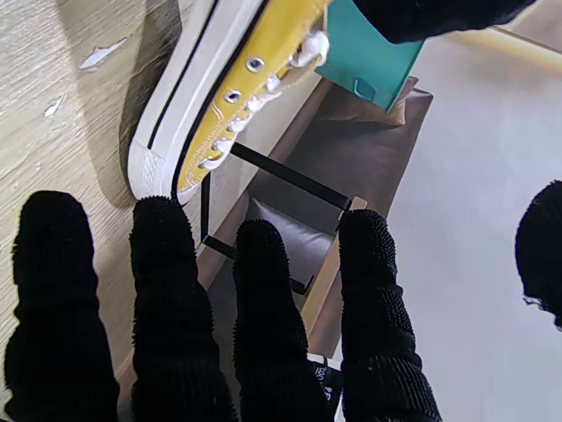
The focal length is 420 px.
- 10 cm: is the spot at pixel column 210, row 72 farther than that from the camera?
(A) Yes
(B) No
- A
